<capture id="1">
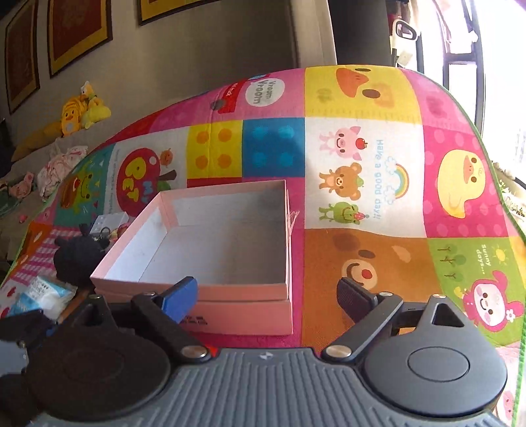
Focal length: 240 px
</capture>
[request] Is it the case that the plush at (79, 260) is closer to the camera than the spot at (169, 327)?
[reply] No
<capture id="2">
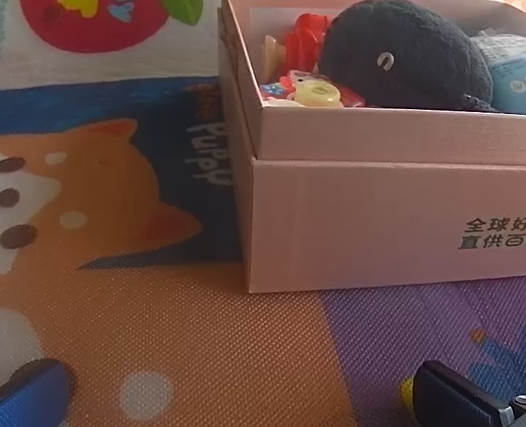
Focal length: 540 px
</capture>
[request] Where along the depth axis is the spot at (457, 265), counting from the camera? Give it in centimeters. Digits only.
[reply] 18.6
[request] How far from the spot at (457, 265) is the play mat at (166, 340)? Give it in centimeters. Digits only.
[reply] 10.6
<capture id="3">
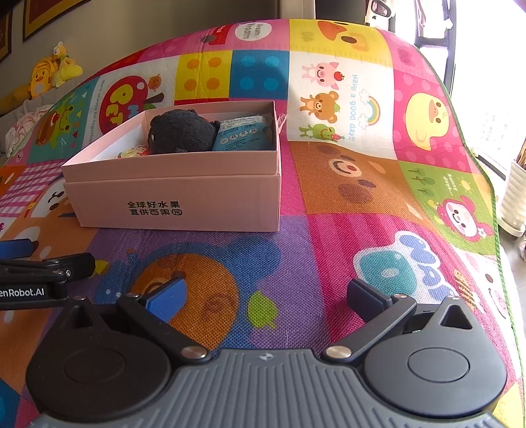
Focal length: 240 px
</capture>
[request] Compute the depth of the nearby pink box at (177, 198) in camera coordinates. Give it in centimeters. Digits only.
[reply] 17.8
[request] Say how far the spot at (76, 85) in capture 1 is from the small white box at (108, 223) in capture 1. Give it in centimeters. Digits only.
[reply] 152.9
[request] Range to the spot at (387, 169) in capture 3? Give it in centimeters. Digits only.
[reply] 36.0
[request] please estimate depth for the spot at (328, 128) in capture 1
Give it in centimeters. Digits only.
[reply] 35.6
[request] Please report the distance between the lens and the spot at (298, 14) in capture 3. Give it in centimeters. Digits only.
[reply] 49.3
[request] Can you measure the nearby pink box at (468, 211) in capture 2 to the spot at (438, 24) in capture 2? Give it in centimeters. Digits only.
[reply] 10.6
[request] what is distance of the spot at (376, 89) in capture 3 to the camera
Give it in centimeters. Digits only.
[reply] 37.1
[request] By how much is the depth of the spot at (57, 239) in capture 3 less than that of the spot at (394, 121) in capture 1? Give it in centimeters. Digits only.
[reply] 14.8
